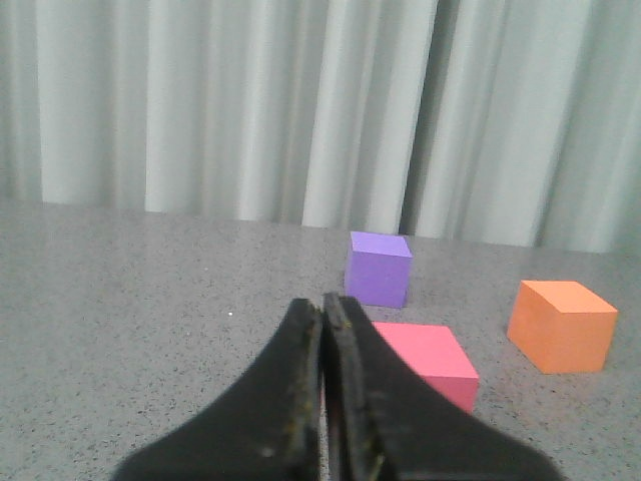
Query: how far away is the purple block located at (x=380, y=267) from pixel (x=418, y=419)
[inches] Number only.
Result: 17.2
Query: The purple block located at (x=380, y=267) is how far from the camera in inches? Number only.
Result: 19.7
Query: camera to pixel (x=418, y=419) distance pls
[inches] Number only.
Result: 2.6
